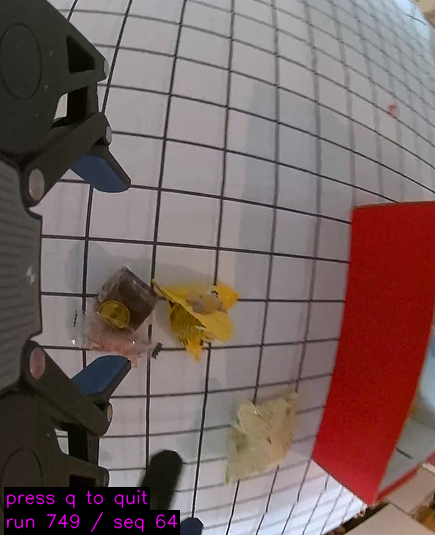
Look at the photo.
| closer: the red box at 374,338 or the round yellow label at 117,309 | The round yellow label. |
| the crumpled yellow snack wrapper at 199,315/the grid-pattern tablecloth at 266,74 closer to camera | The crumpled yellow snack wrapper. |
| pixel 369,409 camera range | 22 cm. |
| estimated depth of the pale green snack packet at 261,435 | 22 cm. |
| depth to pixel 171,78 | 20 cm. |
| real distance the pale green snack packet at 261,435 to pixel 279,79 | 31 cm. |
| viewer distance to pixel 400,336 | 21 cm. |
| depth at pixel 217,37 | 21 cm. |
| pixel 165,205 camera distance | 21 cm. |
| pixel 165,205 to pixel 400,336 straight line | 21 cm. |
